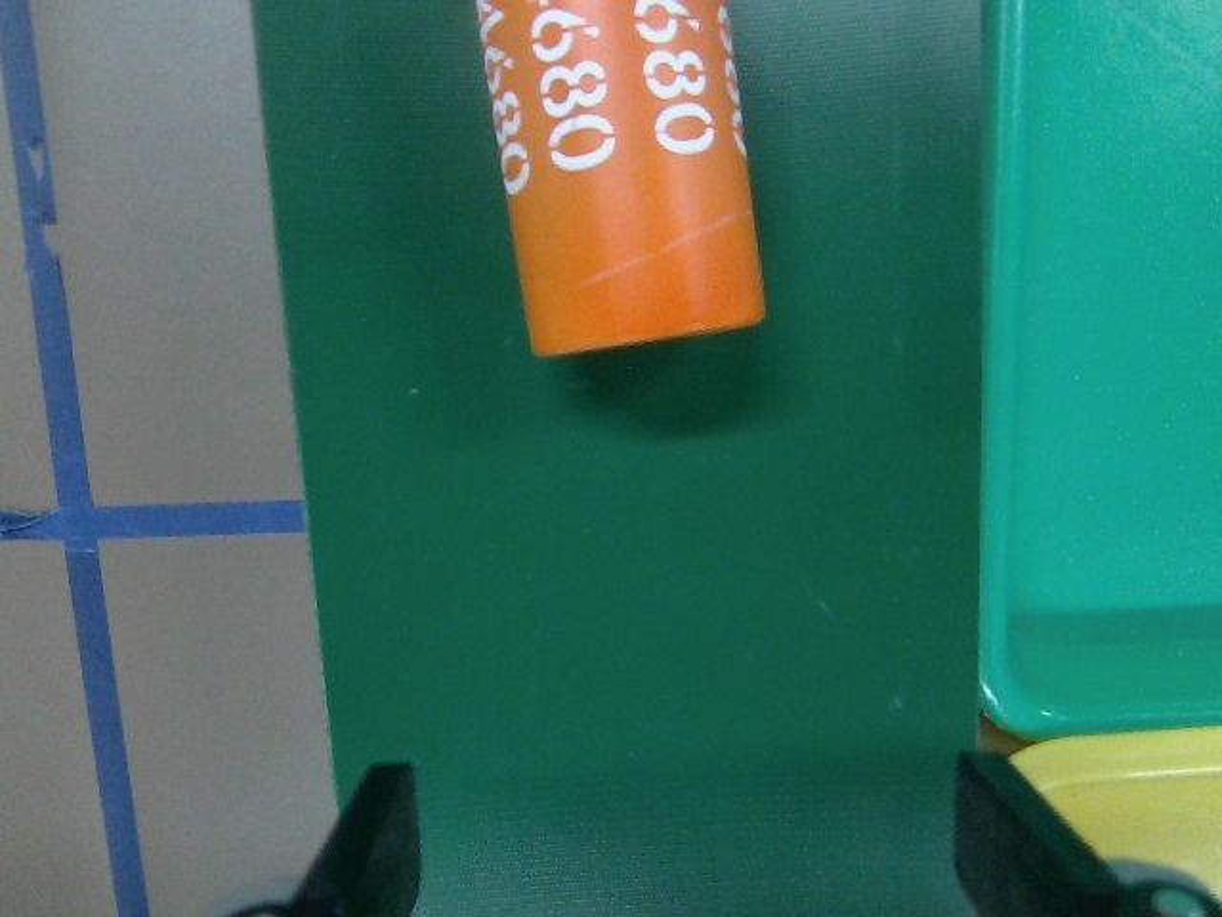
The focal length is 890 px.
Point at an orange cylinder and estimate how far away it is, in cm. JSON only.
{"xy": [617, 113], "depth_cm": 15.3}
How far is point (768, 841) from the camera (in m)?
0.208
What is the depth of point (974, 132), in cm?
18.5
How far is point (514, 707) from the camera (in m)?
0.202
